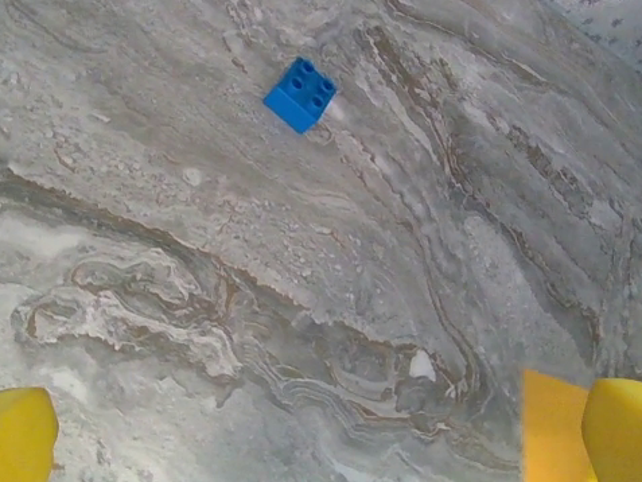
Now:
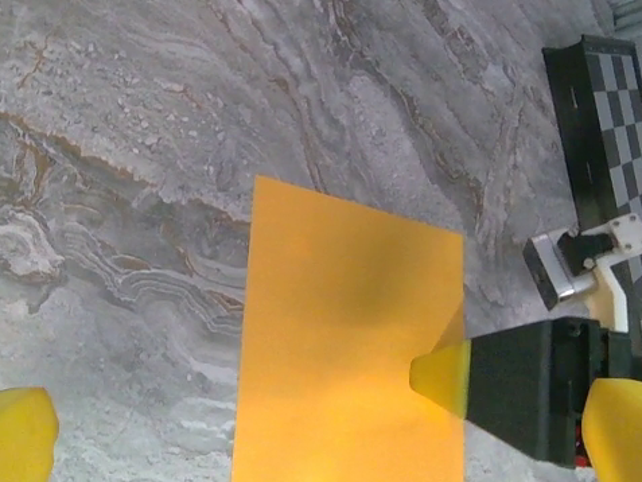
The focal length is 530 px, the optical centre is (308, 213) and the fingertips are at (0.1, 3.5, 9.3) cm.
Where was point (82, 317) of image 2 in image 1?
[253, 414]
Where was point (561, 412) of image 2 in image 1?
out of view
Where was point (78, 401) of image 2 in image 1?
out of view
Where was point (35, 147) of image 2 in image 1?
[227, 277]
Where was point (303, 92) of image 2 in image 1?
[425, 231]
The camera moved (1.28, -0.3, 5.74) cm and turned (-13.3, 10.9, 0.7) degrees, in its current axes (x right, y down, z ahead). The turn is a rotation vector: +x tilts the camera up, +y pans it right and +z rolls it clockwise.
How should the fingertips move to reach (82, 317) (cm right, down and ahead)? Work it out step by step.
Same point in image 1: (253, 414)
Lens distortion: small
With the camera's turn undone = (253, 414) rotated by (13.3, -10.9, -0.7) degrees = (155, 288)
Shift in x = 155 - 82 = 73 px
Pixels from centre = 155 - 308 = -153 px
Depth = (focal length * move right - pixels from centre * move ahead) / shift = (530 * 1.28 - (-153) * 5.74) / 73 = (678.4 - (-878.22)) / 73 = 1556.62 / 73 = 21.3 cm
Right of the camera = (x - centre x) * depth / focal length = (82 - 308) * 21.3 / 530 = -9.1 cm
Down from the camera = (y - centre y) * depth / focal length = (317 - 213) * 21.3 / 530 = 4.2 cm
Offset = (right, down, depth) - fingertips = (-9.1, 4.2, 21.3) - (0.1, 3.5, 9.3) = (-9.2, 0.7, 12.0) cm
Would the fingertips close on that exact spot? no
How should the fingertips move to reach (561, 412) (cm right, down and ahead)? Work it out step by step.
Same point in image 1: out of view, so can't triangulate
Depth by eye ≈ 22.6 cm
Right of the camera ≈ 11.0 cm
Down from the camera ≈ 8.6 cm
Offset = (right, down, depth) - fingertips = (11.0, 8.6, 22.6) - (0.1, 3.5, 9.3) = (10.9, 5.1, 13.3) cm
Would the fingertips close on that exact spot? no
